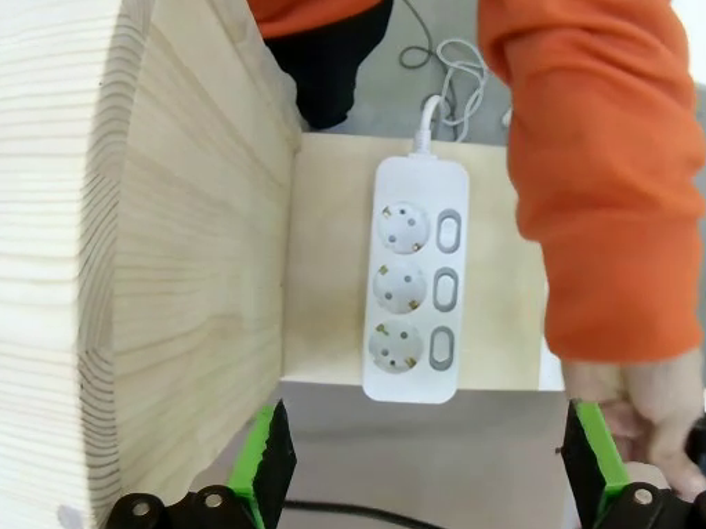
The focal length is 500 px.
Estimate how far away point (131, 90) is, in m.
0.110
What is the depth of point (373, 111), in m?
1.343
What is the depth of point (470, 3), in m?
1.379
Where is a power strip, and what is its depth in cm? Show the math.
Pixel: (422, 192)
Edge pixels: (408, 401), (425, 156)
Apparent size = √((425 − 408)² + (401 − 156)²) = 246 px
Physical size ≈ 17.6 cm
Depth = focal length × physical size ÷ apparent size = 500 × 17.6 ÷ 246 = 35.8 cm
